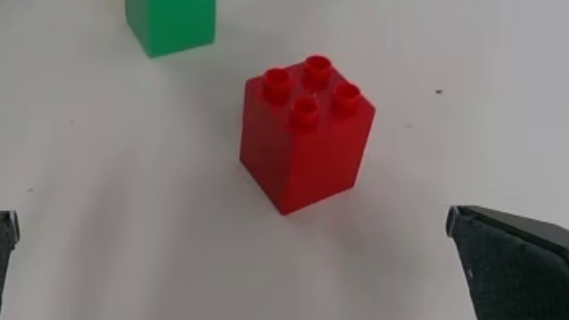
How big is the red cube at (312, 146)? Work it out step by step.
Physical size: about 4.5 cm
Opposite edges: (280, 69), (332, 194)
Apparent size = sqrt((332 - 280)^2 + (194 - 69)^2) = 135 px
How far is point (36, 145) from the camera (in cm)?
22.9
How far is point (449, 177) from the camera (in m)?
0.222
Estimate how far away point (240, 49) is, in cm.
27.2
